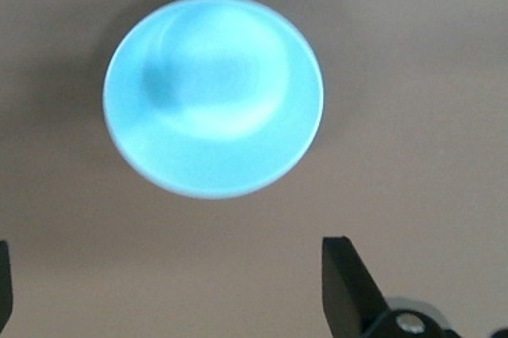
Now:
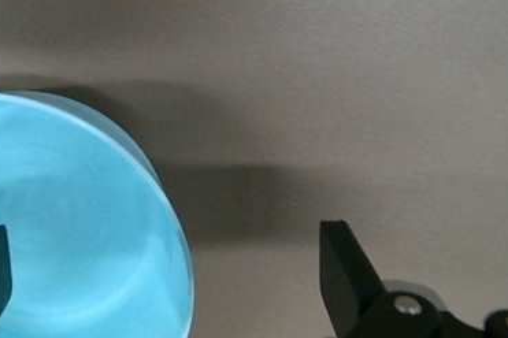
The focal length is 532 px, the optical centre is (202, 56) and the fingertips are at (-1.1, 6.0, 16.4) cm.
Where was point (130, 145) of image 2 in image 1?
[271, 19]
